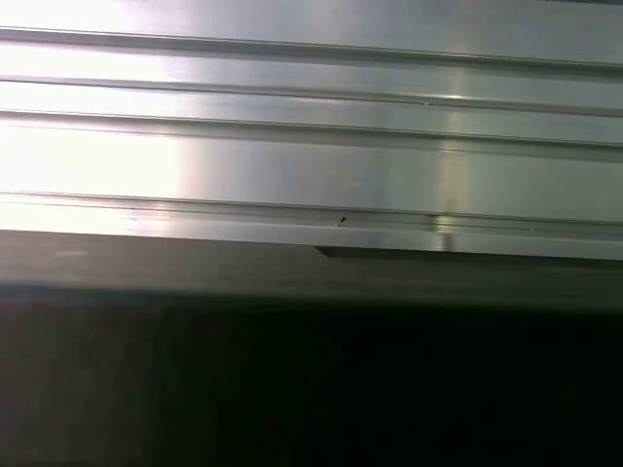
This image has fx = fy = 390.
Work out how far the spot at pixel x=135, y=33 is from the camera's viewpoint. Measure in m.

Approximately 0.181 meters.

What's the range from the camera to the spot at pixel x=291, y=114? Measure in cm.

Approximately 19.1 centimeters.

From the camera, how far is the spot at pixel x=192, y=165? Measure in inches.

Approximately 7.6 inches.

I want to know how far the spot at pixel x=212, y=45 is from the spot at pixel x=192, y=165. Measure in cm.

Approximately 5.8 centimeters.

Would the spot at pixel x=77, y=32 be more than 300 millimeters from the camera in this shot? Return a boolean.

False

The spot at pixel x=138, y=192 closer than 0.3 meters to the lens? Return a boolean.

True

